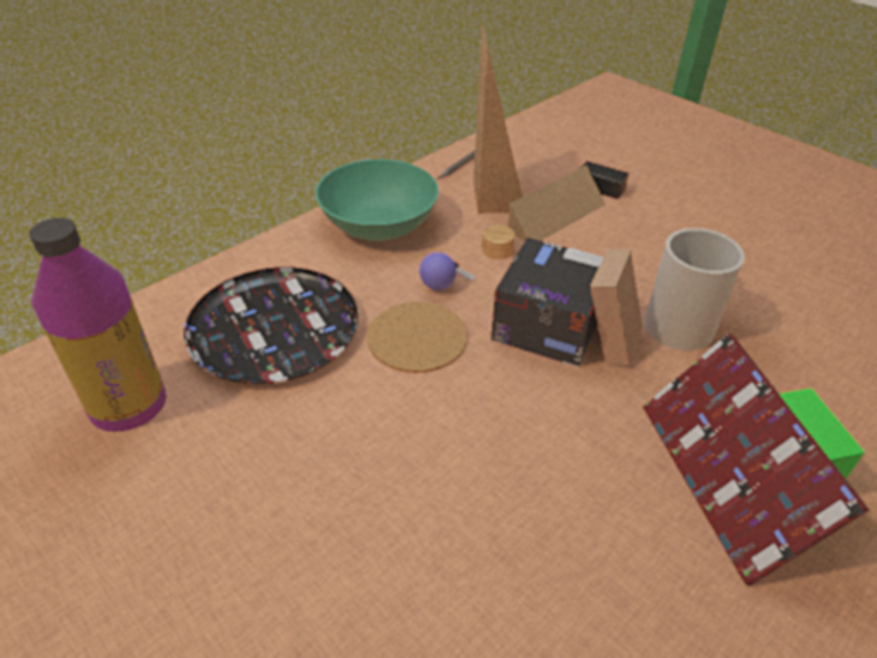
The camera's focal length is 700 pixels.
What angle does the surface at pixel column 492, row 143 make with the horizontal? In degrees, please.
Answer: 90
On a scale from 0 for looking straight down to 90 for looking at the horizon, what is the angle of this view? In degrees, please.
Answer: 47
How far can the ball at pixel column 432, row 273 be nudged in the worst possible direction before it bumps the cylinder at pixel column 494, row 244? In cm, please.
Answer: 5.7
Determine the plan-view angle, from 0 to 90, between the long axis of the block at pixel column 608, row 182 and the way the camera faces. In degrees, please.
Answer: 60
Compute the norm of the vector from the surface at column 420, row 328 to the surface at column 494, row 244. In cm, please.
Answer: 14.4
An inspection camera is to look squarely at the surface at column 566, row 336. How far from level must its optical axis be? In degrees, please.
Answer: 0
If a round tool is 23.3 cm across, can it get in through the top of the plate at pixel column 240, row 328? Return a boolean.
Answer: False
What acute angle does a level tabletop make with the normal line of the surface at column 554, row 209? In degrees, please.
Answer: 45
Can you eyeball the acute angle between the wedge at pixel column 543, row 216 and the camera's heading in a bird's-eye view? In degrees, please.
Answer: 48
